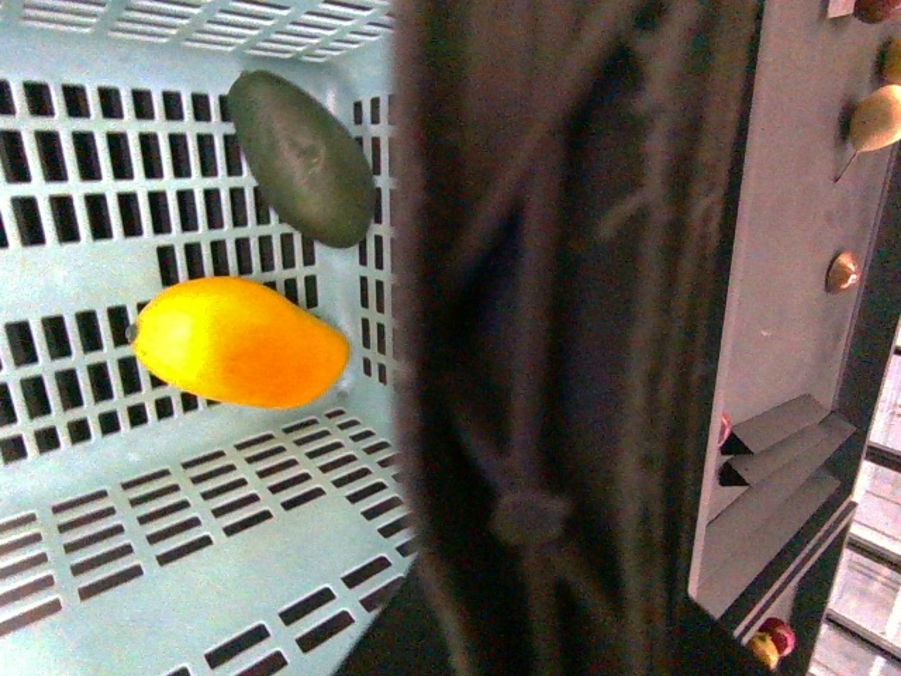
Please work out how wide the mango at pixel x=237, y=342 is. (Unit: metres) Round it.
0.06 metres

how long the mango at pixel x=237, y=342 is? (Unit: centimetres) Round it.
11 centimetres

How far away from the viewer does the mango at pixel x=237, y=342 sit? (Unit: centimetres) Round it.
26 centimetres

